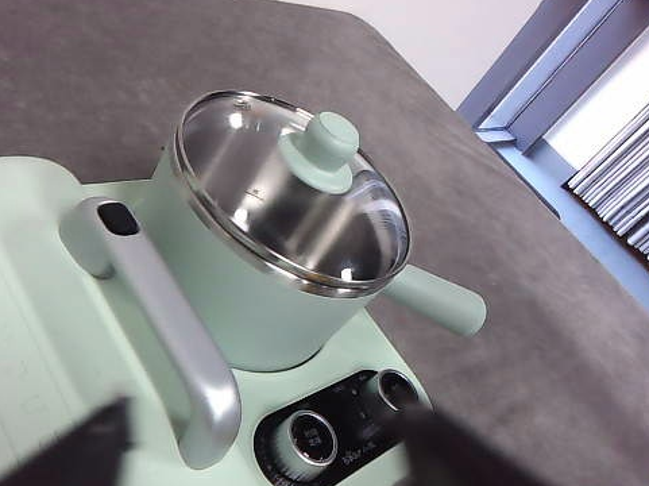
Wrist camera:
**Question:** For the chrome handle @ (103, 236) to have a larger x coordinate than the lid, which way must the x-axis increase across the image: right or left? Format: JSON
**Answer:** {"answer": "left"}

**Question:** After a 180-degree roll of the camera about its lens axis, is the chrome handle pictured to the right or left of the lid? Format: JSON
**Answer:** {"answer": "right"}

